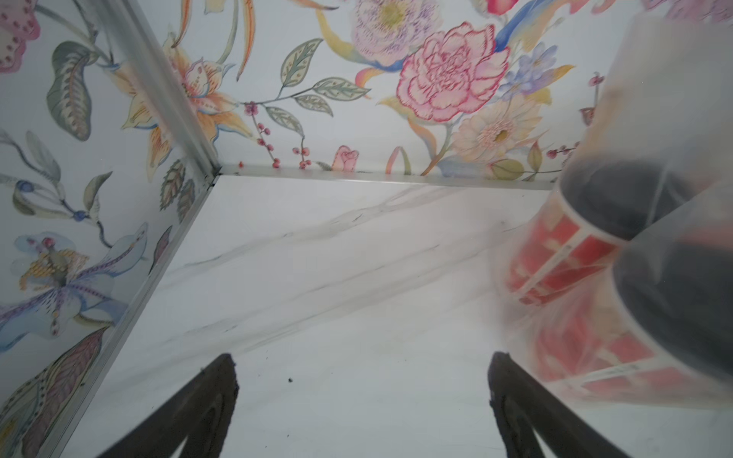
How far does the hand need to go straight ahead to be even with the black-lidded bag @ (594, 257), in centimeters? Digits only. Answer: 12.3
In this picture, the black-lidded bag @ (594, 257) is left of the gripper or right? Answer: right
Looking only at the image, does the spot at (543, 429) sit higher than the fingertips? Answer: no
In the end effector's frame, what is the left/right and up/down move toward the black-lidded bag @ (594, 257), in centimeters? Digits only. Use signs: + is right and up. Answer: 20.1, -3.7
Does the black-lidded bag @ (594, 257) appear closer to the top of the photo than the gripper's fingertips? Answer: yes
